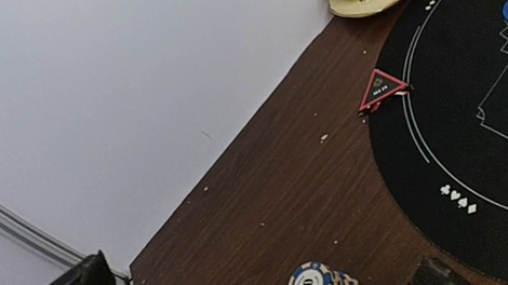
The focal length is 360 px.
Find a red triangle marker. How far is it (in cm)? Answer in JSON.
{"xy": [383, 85], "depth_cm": 39.9}
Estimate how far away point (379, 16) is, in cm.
51.3
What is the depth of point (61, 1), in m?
0.441
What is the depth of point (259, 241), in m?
0.393
